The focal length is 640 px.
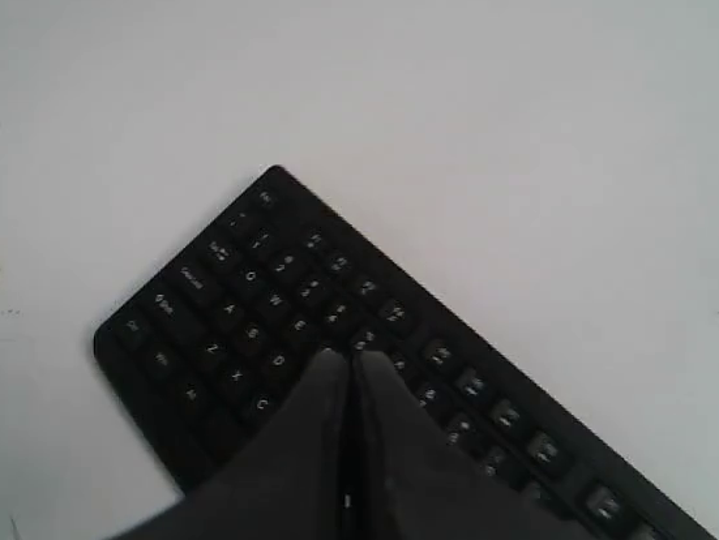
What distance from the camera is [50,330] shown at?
349mm

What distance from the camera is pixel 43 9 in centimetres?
44.6

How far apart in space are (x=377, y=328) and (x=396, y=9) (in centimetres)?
21.8

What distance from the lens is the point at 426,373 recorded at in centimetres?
29.1

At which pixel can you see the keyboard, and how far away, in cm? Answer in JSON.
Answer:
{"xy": [252, 281], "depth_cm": 32.2}

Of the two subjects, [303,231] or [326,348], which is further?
[303,231]

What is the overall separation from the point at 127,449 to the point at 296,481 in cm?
27.6

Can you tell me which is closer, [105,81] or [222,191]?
[222,191]

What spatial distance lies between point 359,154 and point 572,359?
159 millimetres

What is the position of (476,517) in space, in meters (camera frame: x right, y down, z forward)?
(0.012, 0.024, 0.065)

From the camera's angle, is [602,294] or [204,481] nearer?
[204,481]

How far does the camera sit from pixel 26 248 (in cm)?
37.2

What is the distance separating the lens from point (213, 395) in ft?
0.998

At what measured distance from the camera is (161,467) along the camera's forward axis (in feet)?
1.024

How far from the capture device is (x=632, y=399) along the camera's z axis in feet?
0.977

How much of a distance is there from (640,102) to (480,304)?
149mm

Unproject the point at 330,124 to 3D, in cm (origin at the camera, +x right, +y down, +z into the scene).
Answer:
(-1.7, -8.6, 37.8)

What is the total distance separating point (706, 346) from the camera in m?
0.303
